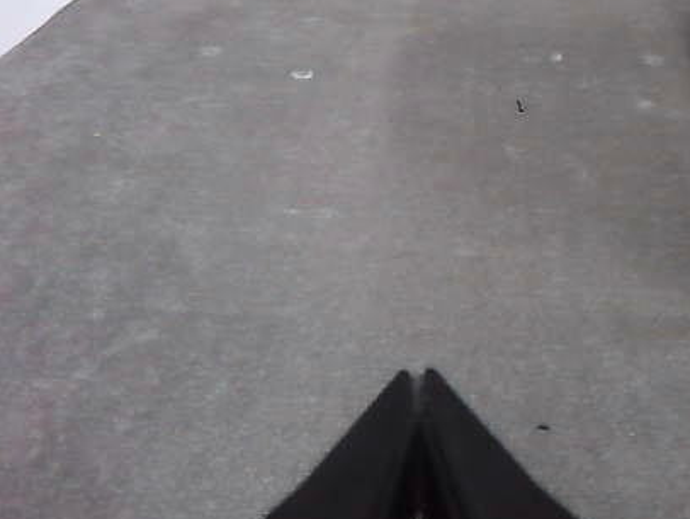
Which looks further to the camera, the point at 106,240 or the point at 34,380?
the point at 106,240

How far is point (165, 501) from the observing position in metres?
0.251

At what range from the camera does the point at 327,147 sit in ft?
1.392

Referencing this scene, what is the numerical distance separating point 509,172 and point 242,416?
0.197m

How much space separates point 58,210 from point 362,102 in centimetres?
18.2

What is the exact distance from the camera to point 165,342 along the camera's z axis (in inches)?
12.07

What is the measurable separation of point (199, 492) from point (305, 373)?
5.7cm

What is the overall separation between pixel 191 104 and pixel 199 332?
0.669ft

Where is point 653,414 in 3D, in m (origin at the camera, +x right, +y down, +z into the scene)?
(0.107, 0.054, 0.265)

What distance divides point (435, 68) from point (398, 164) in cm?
12.7

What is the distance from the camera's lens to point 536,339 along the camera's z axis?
0.298 metres

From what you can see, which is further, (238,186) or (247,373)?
(238,186)

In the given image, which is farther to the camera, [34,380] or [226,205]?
[226,205]

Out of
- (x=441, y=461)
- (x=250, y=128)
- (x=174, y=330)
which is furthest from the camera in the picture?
(x=250, y=128)

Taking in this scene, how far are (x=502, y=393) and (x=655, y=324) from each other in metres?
0.074

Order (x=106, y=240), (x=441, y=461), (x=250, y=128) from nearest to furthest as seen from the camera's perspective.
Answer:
1. (x=441, y=461)
2. (x=106, y=240)
3. (x=250, y=128)

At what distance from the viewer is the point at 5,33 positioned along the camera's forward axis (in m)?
0.775

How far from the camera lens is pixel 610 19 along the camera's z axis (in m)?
0.566

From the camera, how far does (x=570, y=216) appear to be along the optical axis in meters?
0.361

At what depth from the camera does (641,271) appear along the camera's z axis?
1.073 feet

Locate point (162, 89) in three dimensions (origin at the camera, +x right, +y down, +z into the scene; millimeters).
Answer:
(-113, -106, 489)

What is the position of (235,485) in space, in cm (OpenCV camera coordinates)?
(-3.4, 7.1, 25.3)

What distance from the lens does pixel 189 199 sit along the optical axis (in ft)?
1.266
